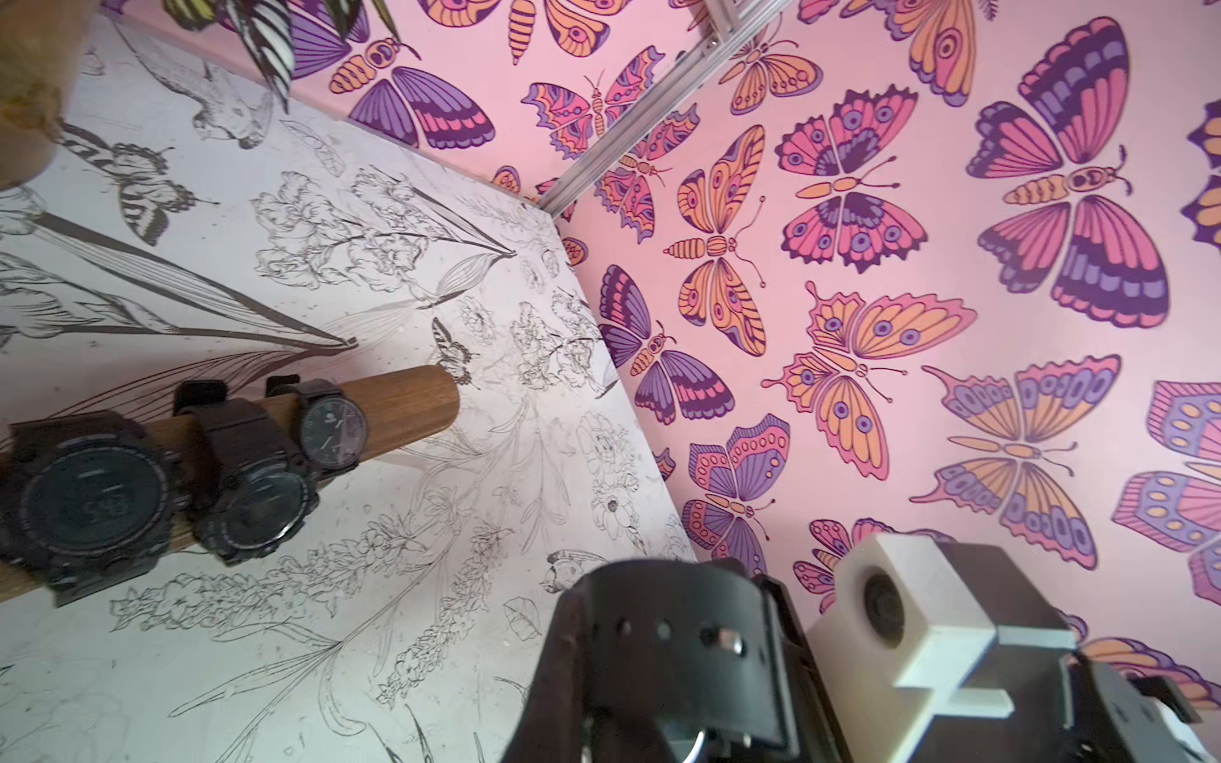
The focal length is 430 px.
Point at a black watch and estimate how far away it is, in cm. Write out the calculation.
Location: (332, 425)
Endpoints: (297, 375), (355, 467)
Apparent size = sqrt((355 - 297)^2 + (467 - 375)^2) = 109 px
Physical size ≈ 6.3 cm
Distance = focal length * physical size / apparent size = 430 * 6.3 / 109 = 24.9 cm
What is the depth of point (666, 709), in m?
0.064
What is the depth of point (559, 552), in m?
0.470
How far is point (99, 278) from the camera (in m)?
0.270
